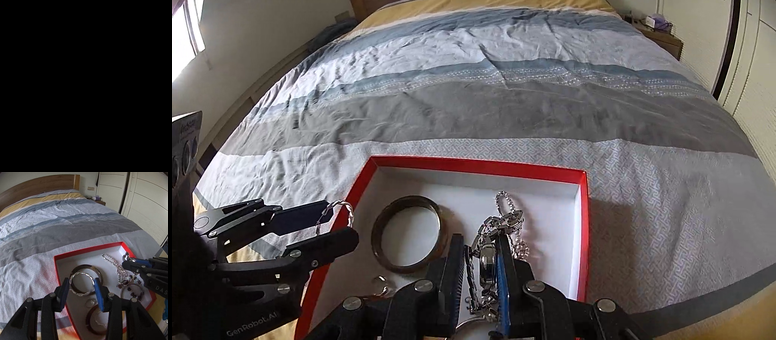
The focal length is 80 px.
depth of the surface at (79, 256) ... 201 millimeters
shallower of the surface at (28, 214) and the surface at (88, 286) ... the surface at (88, 286)
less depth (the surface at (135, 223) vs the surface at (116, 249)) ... the surface at (116, 249)
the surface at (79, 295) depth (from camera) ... 151 millimeters
